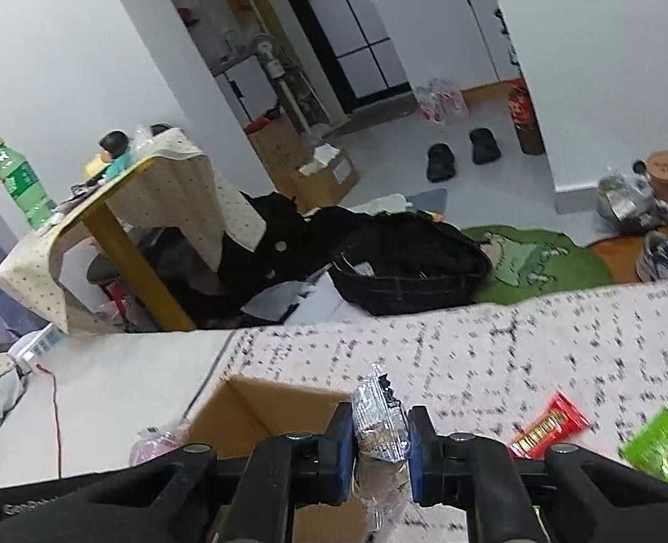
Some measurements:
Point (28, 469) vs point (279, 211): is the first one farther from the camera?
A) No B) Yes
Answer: A) No
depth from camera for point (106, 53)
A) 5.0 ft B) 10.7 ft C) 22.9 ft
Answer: A) 5.0 ft
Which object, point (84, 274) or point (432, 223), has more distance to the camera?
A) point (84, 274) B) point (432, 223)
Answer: A) point (84, 274)
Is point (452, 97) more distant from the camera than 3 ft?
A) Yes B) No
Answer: A) Yes
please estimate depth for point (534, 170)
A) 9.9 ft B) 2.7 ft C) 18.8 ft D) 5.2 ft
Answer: D) 5.2 ft
